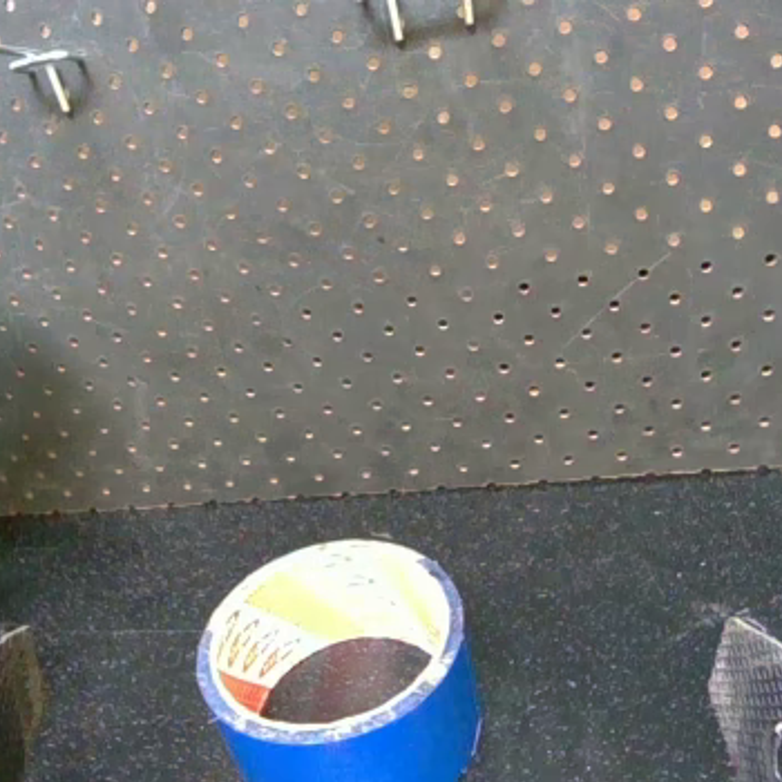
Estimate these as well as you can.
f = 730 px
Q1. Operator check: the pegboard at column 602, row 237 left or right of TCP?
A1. right

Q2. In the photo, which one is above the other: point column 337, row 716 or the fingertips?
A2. the fingertips

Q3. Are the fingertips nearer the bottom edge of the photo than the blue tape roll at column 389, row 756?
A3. no

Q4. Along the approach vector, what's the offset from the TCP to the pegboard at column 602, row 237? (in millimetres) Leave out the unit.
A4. 237

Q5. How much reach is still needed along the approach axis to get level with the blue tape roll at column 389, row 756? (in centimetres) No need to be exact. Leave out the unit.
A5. 7

